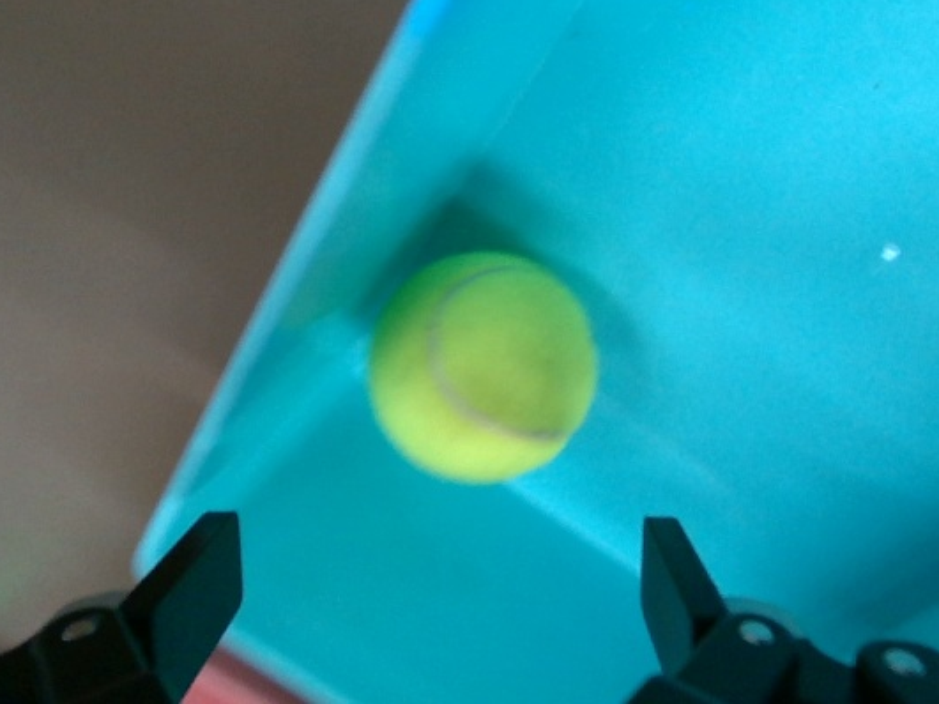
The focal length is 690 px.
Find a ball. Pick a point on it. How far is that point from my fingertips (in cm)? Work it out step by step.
Where the fingertips would meet: pixel (447, 531), depth ≈ 16.4 cm
Ball: pixel (481, 370), depth ≈ 18.3 cm
Forward = object depth − fingertip depth = 18.3 − 16.4 = 1.9 cm
Right of the fingertips ≈ 0.8 cm
Down from the fingertips ≈ -3.6 cm
Distance = √(forward² + right² + down²) = √(1.9² + 0.8² + (-3.6)²) = 4.1 cm
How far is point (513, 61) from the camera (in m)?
0.176
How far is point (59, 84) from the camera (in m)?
0.241
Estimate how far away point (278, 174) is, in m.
0.234
